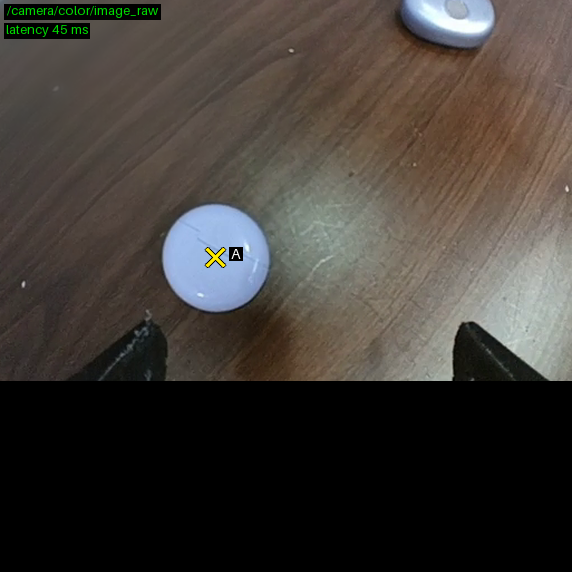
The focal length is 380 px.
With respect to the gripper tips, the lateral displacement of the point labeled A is 4.1 cm to the left.
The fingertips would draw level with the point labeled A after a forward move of 6.0 cm.
